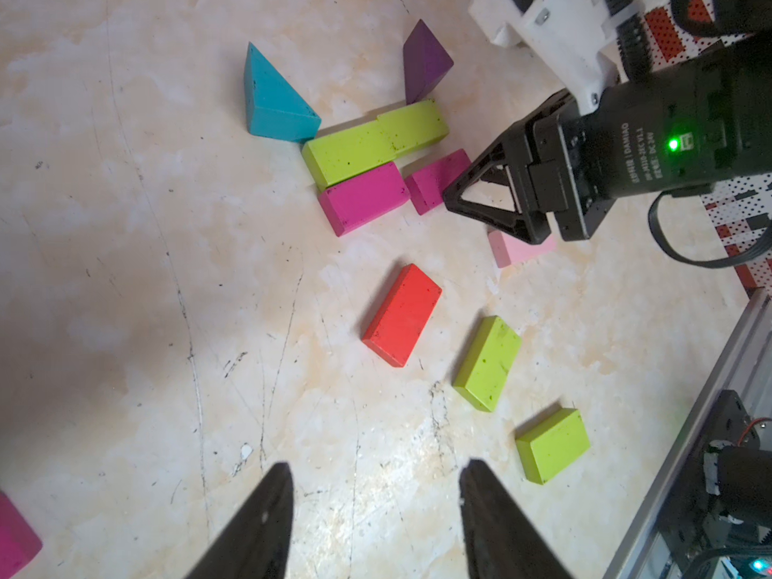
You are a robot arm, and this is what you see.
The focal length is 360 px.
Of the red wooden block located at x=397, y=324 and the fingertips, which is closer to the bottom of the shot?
The fingertips are closer to the bottom edge than the red wooden block located at x=397, y=324.
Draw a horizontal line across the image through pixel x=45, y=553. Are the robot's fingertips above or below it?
In the image, the robot's fingertips are above pixel x=45, y=553.
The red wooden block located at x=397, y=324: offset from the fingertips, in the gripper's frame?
The hand-frame displacement from the fingertips to the red wooden block located at x=397, y=324 is 13 mm right, 44 mm down and 135 mm forward.
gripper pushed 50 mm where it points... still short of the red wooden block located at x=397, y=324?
Yes
